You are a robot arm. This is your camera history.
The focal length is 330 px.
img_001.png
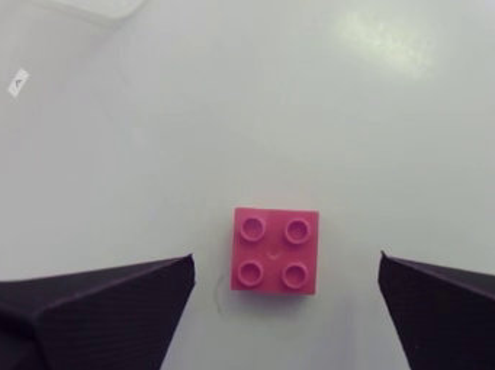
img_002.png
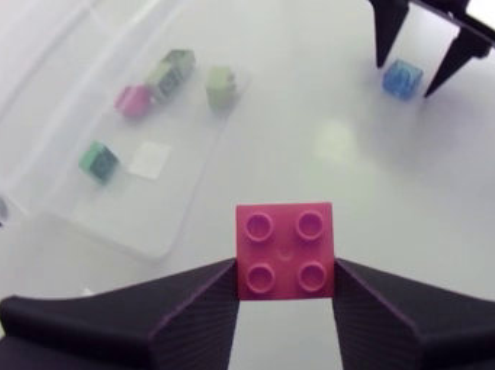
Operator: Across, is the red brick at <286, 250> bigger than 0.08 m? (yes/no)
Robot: No
